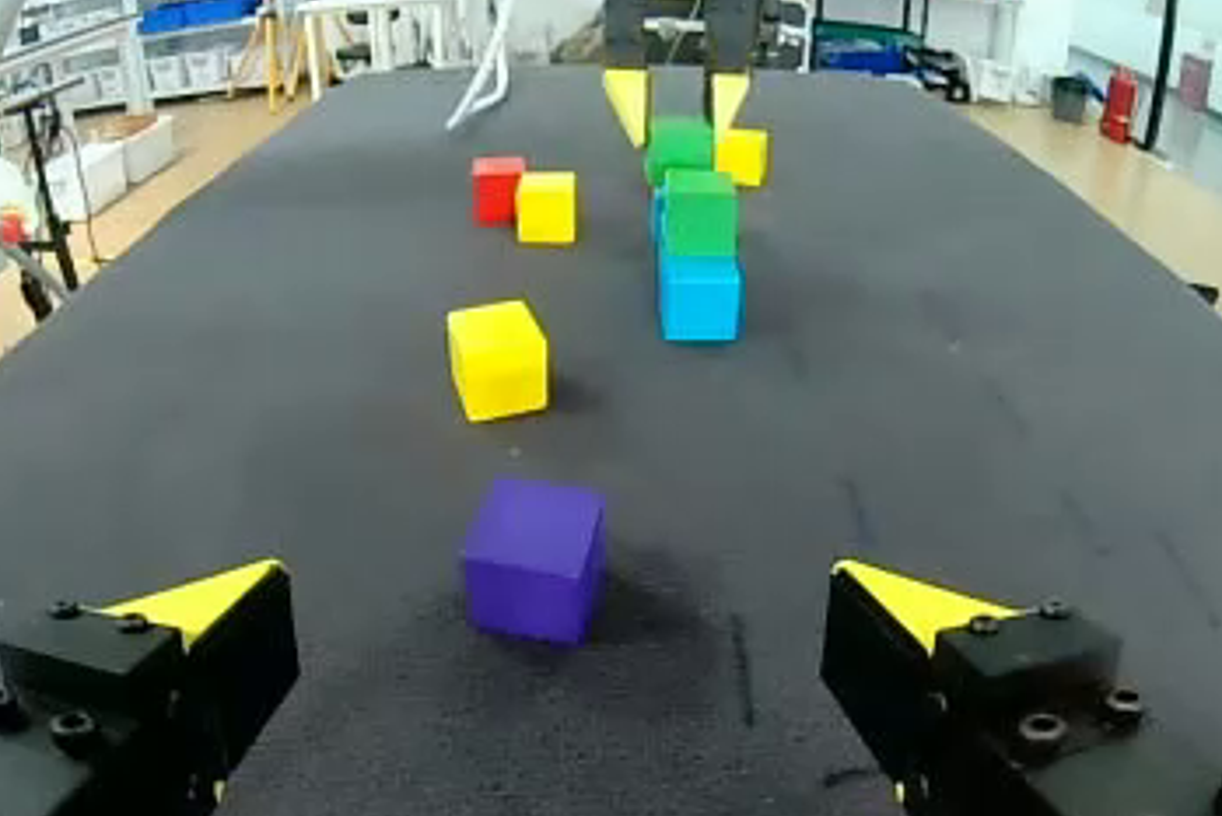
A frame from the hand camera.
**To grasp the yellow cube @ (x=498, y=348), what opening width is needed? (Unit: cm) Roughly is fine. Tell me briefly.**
Best guess: 3 centimeters.

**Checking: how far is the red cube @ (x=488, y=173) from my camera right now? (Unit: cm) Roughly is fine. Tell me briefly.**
Its depth is about 42 centimeters.

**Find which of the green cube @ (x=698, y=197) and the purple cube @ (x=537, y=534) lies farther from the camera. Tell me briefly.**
Looks like the green cube.

